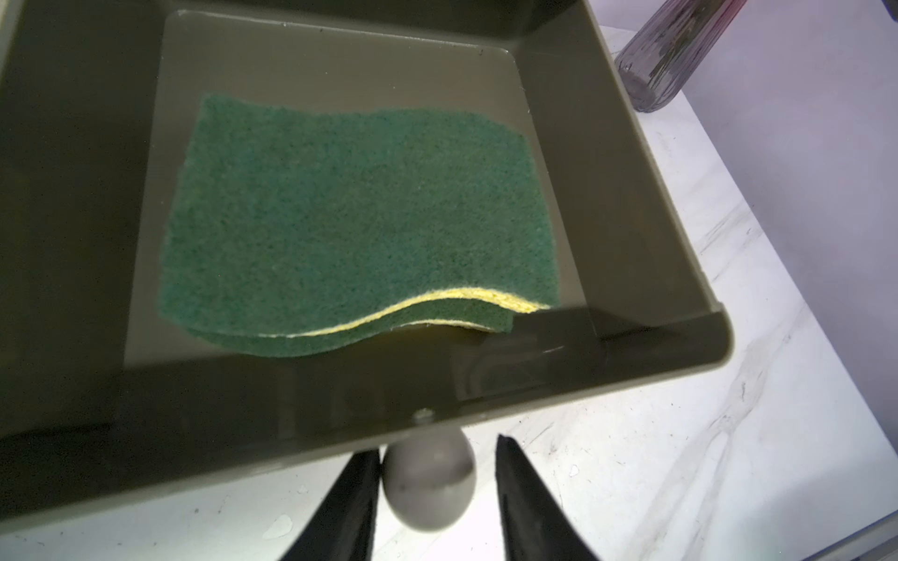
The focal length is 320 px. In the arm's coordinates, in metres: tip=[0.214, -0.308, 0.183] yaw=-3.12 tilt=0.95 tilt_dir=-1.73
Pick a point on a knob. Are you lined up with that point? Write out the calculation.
Knob: at (430, 480)
Going straight down, the gripper lands at: (441, 454)
Error right in the picture ≈ -0.006 m
Error up in the picture ≈ -0.006 m
Picture right, in the arm's axes = (cos(yaw), sin(yaw)) = (cos(-3.12), sin(-3.12)) = (-1.000, -0.022)
Picture up, in the arm's axes = (-sin(yaw), cos(yaw)) = (0.022, -1.000)
Move = error right × picture right + error up × picture up = -0.006 × (-1.000, -0.022) + (-0.006) × (0.022, -1.000) = (0.006, 0.006) m
Goal = tip + move = (0.214, -0.308) + (0.006, 0.006) = (0.220, -0.302) m
Length of the move = √(0.006² + 0.006²) = 0.008 m
Lined up (within 0.02 m)? 0.008 < 0.02, so yes
